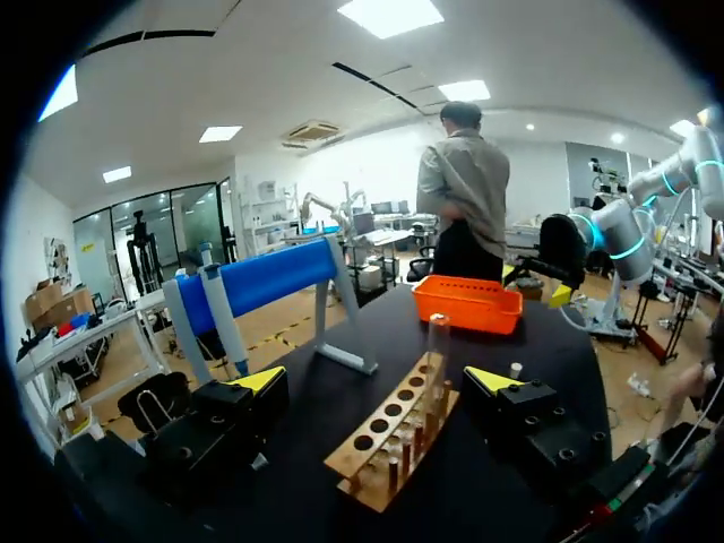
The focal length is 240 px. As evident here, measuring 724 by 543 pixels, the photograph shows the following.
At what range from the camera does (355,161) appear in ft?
17.00

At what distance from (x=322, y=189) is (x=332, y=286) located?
326.0 cm

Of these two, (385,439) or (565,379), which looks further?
(565,379)

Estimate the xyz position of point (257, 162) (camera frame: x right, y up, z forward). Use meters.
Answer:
(-2.403, 2.499, 4.097)

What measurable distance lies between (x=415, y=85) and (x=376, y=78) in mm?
532

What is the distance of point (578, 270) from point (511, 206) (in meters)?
4.98

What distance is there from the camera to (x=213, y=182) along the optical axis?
14.449 ft

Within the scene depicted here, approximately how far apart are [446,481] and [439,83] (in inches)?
132.43

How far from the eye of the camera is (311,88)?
6.802 ft

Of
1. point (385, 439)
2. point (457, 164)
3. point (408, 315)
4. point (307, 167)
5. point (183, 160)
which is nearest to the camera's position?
point (385, 439)

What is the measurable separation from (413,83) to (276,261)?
306.0 cm

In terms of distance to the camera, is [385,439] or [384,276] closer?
[385,439]

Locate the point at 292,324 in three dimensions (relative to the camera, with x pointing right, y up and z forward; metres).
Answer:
(-0.852, -0.431, 2.403)

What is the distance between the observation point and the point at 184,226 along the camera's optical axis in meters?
4.13

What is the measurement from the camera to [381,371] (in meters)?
0.46

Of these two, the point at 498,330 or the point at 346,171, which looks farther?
the point at 346,171

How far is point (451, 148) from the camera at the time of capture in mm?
815

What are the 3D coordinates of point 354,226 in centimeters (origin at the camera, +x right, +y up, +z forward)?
(-19.0, 56.4, 236.0)

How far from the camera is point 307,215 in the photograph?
2.95 m

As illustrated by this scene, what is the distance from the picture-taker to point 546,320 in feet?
1.82

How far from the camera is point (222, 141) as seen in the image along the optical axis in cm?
292.0

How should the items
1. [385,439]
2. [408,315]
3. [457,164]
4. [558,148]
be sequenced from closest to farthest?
[385,439] → [408,315] → [457,164] → [558,148]

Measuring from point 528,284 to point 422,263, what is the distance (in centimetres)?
112.2
